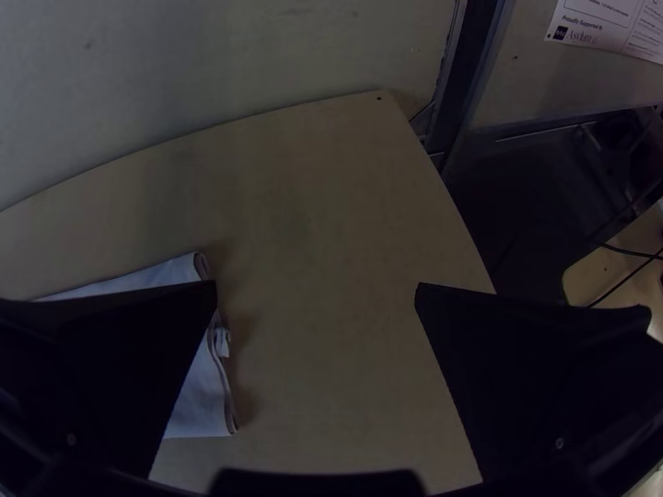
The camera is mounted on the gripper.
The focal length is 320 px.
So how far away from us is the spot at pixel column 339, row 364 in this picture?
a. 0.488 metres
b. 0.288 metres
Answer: b
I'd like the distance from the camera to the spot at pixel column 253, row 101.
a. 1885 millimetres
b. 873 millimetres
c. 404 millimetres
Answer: c
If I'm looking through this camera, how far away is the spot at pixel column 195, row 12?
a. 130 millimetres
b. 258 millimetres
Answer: b
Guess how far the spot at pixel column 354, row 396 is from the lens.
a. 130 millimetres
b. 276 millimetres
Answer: b
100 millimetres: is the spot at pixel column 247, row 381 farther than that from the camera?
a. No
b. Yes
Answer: b
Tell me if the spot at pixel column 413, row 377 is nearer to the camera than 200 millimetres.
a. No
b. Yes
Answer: a
